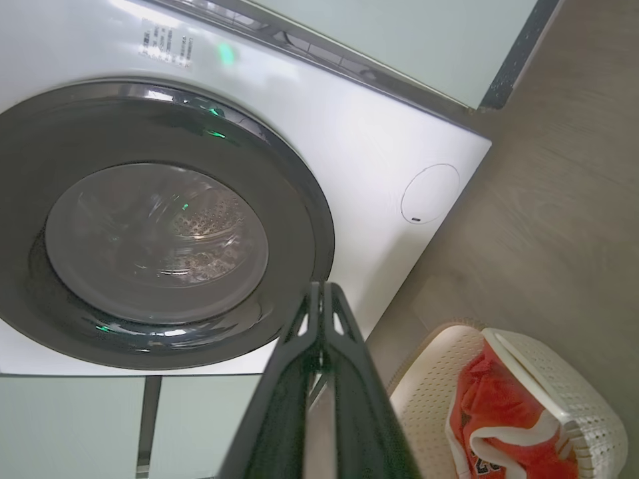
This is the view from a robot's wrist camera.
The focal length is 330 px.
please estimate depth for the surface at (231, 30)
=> I'd estimate 364 mm.
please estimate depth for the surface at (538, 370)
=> I'd estimate 330 mm.
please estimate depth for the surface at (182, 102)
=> I'd estimate 344 mm.
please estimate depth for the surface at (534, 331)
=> I'd estimate 477 mm.
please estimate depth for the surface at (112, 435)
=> I'd estimate 709 mm.
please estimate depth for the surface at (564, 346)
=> I'd estimate 437 mm.
